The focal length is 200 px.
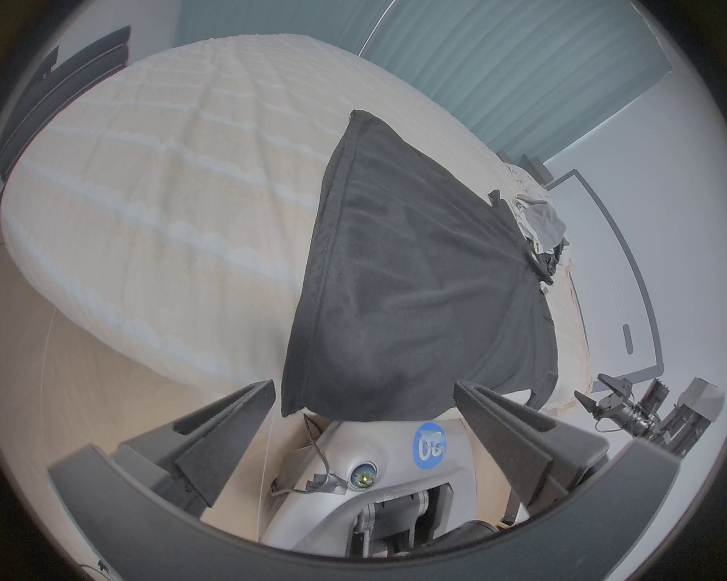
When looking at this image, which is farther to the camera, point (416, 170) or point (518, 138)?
point (518, 138)

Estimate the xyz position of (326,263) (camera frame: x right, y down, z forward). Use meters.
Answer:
(-0.029, -0.022, 0.151)

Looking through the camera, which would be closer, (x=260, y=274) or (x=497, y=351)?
(x=260, y=274)

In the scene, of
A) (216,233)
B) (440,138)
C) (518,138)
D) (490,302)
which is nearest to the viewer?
(216,233)

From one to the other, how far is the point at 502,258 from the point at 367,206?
308mm

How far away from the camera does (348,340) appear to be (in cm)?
13.9

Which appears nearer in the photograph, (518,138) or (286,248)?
(286,248)

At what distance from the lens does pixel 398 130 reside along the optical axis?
13.48 inches

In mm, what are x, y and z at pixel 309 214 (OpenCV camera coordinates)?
(-49, -70, 169)

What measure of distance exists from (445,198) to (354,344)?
0.29 metres

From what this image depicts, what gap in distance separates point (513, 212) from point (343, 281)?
0.75 meters

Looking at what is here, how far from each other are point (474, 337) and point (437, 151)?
44.4cm

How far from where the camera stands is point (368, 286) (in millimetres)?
162

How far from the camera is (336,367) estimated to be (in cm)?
12.9

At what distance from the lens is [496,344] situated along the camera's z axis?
23.1 cm

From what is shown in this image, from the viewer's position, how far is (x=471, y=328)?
21.3 cm

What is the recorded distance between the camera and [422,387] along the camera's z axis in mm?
155

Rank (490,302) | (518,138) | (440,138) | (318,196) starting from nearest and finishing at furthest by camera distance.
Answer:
(318,196) < (490,302) < (440,138) < (518,138)

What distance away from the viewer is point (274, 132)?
18.4 centimetres

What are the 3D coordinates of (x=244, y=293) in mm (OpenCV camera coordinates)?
(-83, 2, 123)

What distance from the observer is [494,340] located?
9.13 inches

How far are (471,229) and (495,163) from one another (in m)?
1.00

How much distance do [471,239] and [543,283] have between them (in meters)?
0.38
